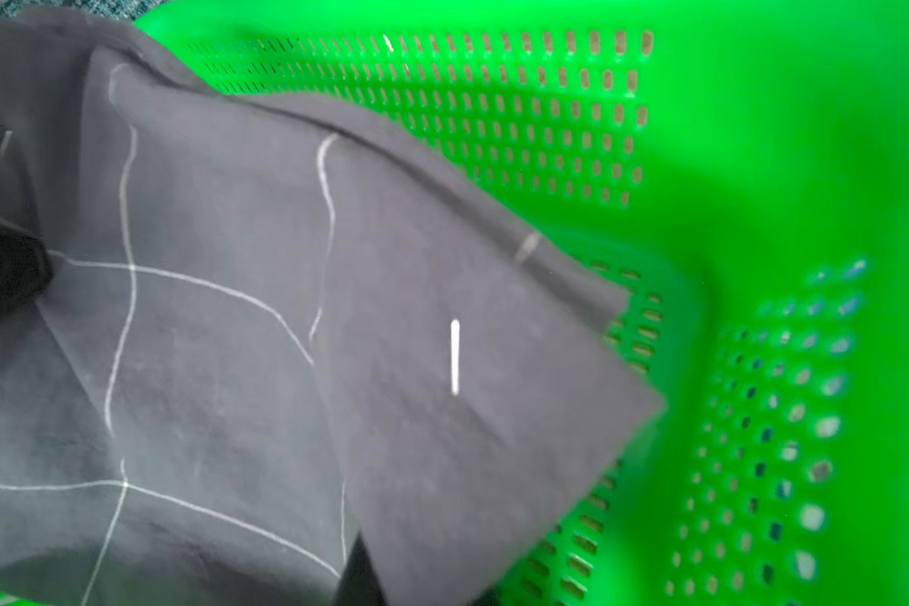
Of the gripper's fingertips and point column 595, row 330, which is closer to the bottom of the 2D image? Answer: The gripper's fingertips are closer to the bottom edge than point column 595, row 330.
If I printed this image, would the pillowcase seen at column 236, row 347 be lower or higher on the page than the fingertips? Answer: In the image, the pillowcase seen at column 236, row 347 appears higher than the fingertips.
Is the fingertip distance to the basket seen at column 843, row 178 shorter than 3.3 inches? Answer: No
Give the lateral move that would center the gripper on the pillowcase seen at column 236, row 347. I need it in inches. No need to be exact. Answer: Approximately 2 inches to the left.
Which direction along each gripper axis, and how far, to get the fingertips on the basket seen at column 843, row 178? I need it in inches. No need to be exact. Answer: It's 4 inches to the right, 2 inches up and 2 inches forward.
